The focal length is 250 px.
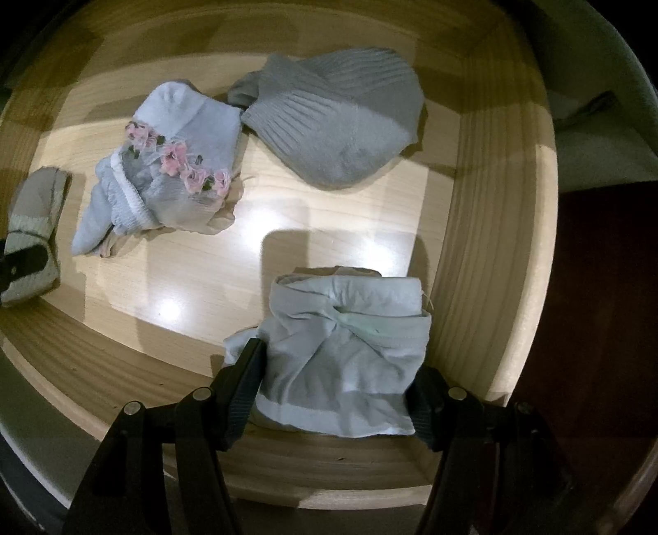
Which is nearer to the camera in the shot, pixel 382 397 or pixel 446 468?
pixel 446 468

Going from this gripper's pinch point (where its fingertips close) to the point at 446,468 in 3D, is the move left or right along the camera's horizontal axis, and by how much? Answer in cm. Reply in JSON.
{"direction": "right", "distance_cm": 3.0}

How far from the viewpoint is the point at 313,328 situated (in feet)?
0.32

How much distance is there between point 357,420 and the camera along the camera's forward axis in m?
0.09

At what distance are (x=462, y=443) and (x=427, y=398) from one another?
0.076 feet

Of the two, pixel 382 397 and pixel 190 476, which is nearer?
pixel 190 476

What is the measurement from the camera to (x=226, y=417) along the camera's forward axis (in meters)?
0.07

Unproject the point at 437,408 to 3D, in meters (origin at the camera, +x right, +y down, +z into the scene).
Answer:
(0.036, 0.042, 0.070)

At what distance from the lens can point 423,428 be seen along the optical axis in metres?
0.07

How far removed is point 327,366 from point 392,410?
3.0cm

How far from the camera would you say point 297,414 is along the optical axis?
0.09 meters

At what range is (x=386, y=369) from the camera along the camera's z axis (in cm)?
8.9

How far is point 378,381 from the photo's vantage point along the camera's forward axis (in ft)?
0.29

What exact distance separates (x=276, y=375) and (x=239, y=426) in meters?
0.03

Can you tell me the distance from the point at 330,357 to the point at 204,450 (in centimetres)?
5.8

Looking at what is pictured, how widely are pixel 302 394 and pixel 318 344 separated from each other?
0.02 m

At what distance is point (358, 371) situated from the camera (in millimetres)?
91

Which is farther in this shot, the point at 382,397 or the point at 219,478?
the point at 382,397

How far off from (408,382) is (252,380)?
59 mm

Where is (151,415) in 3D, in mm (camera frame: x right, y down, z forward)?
(-61, 47, 63)

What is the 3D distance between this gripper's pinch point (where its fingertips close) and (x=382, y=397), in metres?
0.05

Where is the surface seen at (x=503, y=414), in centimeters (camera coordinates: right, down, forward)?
(6.1, 4.7, 6.3)

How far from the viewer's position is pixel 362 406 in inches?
3.44

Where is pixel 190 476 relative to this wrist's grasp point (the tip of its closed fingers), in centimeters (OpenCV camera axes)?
(-3.6, 1.3, -8.7)
